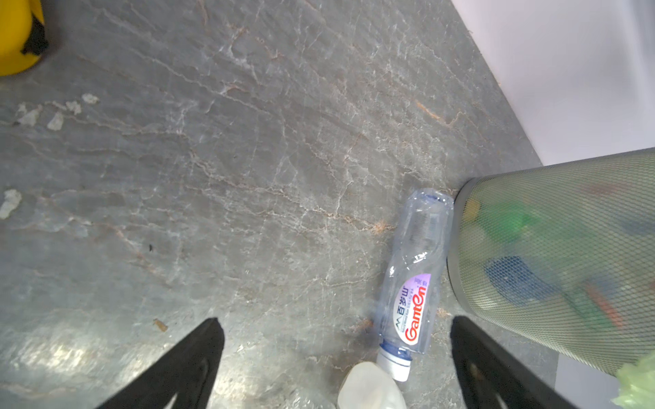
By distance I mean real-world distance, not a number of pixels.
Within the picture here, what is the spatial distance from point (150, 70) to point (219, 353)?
0.578 ft

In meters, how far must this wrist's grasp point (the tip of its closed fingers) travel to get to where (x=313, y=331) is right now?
0.141

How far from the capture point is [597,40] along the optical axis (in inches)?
14.30

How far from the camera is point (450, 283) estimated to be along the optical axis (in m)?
0.336

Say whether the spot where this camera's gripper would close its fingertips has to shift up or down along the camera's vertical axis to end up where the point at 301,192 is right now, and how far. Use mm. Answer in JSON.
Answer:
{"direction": "up", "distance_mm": 59}

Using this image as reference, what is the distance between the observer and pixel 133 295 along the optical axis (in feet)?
0.495

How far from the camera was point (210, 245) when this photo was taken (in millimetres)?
175

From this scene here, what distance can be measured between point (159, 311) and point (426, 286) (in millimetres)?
222

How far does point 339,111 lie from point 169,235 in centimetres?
18.3

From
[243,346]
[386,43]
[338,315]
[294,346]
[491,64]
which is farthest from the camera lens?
[491,64]

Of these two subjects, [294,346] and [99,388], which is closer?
[99,388]

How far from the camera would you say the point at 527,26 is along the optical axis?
14.97 inches

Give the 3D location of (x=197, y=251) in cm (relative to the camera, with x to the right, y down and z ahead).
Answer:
(-10.0, 3.5, 17.0)

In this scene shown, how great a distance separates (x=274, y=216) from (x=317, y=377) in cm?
14.9

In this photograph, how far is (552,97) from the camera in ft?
1.497

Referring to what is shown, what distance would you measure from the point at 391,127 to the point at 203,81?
7.88 inches

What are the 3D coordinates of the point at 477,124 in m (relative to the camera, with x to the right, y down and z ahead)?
(0.247, -0.122, 0.390)

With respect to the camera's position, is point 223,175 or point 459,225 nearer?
point 223,175

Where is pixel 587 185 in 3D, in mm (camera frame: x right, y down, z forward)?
(268, -16, 240)

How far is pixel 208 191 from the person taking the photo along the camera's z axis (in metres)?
0.176

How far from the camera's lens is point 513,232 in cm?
27.4

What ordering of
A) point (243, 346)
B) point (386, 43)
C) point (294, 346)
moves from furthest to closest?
point (386, 43)
point (294, 346)
point (243, 346)

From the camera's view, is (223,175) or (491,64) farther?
(491,64)

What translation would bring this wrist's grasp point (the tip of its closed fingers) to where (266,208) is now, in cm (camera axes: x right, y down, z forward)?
(-5.5, -4.5, 10.4)

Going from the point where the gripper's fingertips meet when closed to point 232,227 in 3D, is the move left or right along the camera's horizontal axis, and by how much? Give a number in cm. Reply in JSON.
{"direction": "left", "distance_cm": 7.8}

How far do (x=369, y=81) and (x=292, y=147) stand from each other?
4.93 inches

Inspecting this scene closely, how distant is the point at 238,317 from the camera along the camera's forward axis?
18.4 centimetres
